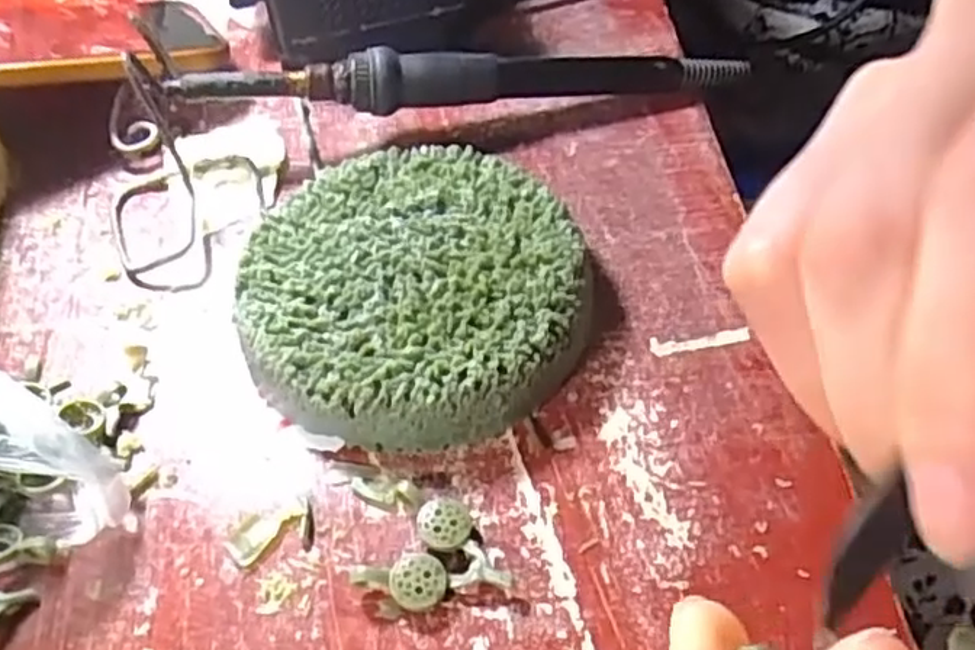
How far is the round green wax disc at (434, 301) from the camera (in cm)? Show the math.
Endpoints: (234, 299), (593, 299)
True size ≈ 10.8 cm
Apparent size = 593 - 234 = 359 px
Focal length ≈ 850 px
Distance = focal length · true size / apparent size = 850 · 10.8 / 359 = 25.6 cm
